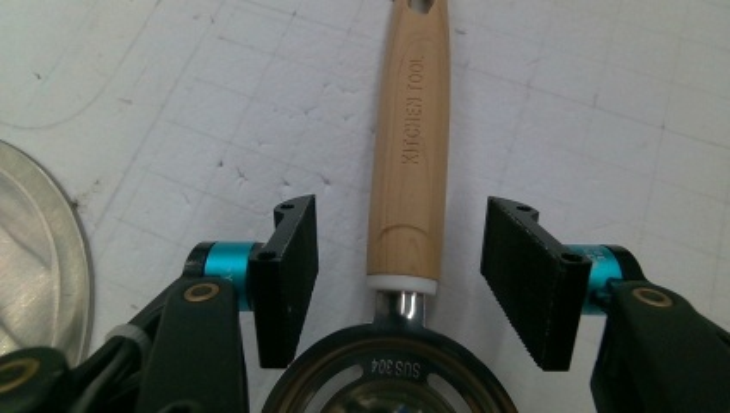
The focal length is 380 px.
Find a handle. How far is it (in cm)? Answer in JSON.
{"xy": [410, 162], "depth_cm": 11.2}
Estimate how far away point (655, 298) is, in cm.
6.4
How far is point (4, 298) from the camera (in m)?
0.118
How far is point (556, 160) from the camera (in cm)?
13.0
